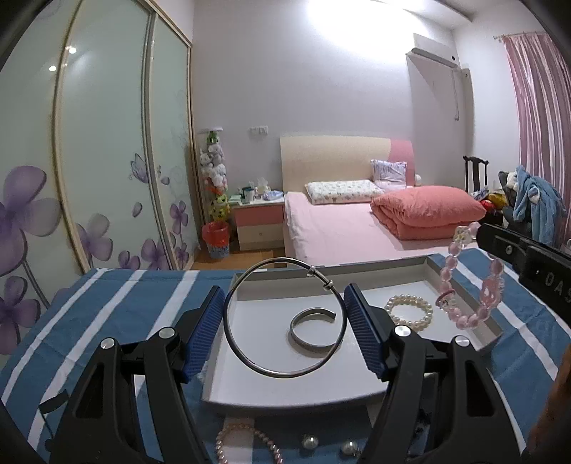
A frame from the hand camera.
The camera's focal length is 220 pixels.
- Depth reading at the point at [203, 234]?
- About 1.87 metres
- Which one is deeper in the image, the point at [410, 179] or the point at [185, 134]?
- The point at [410, 179]
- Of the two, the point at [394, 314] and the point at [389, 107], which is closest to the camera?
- The point at [394, 314]
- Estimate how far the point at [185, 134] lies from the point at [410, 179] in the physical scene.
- About 2.34 metres
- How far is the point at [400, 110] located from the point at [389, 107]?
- About 0.15 metres
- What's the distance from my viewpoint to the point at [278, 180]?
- About 2.16 metres
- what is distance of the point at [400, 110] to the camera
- About 1.93 metres
